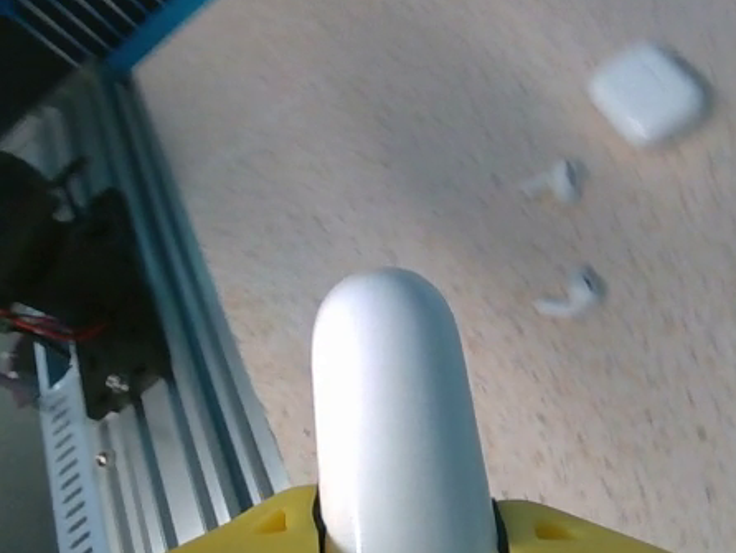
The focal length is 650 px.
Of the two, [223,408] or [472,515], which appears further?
[223,408]

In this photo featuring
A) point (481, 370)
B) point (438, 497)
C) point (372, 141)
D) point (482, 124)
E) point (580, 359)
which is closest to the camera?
point (438, 497)

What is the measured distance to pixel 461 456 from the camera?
0.076 m

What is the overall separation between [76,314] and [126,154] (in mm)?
180

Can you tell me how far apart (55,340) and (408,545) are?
1.670ft

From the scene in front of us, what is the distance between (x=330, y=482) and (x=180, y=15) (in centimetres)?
67.2

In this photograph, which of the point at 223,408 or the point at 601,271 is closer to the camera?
the point at 601,271

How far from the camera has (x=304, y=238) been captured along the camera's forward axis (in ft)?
1.408

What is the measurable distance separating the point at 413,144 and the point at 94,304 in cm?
24.9

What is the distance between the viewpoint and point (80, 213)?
1.845 ft

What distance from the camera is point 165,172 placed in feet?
1.774

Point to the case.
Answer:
(391, 385)

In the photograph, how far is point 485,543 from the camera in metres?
0.072

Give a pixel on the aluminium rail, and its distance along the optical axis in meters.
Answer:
[170, 434], 0.418 meters

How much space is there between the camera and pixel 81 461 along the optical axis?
447 millimetres

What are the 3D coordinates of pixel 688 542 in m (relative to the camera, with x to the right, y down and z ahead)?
(0.130, 0.108, 0.250)

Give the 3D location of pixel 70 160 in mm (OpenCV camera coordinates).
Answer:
(-279, -108, 627)

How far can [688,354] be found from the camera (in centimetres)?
27.9

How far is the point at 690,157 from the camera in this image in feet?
1.040
